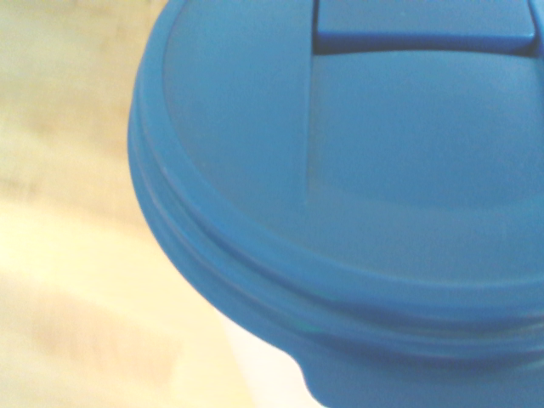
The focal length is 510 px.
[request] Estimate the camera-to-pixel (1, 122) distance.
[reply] Estimated at 37.9 cm.
